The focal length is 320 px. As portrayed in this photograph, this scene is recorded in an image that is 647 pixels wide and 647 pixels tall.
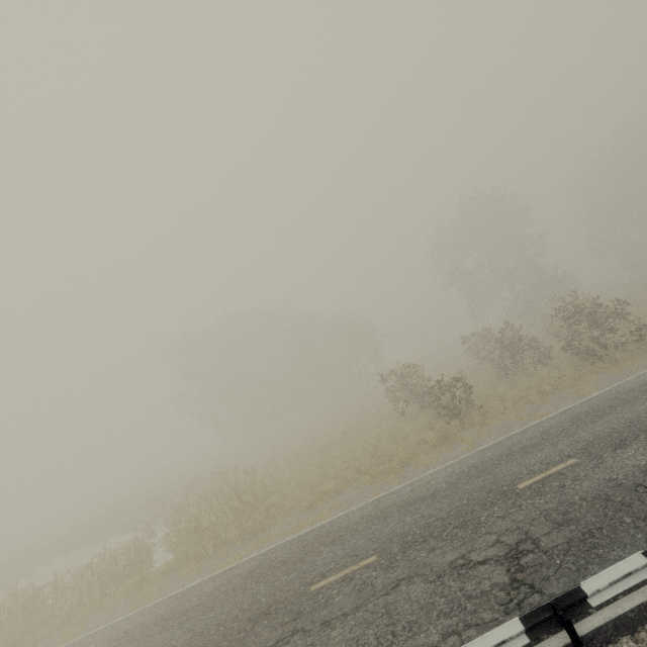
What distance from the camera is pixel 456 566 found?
6.69 meters

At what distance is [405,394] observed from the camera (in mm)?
21781

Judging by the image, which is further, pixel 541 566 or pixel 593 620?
pixel 541 566

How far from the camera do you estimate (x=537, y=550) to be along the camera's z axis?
6.27 meters

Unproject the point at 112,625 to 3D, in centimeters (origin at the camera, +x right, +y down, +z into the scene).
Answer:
(-685, 980, 1051)

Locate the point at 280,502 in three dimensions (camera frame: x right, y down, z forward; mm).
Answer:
(-2002, 8359, 15070)

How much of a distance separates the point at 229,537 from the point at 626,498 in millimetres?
12746

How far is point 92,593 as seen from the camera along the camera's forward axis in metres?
13.4

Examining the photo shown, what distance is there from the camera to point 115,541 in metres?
25.2

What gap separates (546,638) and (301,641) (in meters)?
4.42

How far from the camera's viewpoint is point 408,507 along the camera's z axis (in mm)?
9789

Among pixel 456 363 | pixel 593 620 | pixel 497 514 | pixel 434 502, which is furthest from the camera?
pixel 456 363

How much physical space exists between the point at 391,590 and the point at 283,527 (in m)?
7.32

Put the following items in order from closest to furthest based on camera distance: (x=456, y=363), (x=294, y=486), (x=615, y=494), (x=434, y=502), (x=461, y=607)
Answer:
(x=461, y=607), (x=615, y=494), (x=434, y=502), (x=294, y=486), (x=456, y=363)

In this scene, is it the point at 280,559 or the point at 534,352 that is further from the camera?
the point at 534,352

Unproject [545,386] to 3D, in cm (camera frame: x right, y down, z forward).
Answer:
(1040, 296, 1516)

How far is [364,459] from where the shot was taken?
16281mm

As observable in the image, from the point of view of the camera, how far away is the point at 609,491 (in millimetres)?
6973

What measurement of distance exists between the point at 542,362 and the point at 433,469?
37.8ft

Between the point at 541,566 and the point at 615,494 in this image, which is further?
the point at 615,494

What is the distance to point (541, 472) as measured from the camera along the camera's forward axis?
8664 millimetres
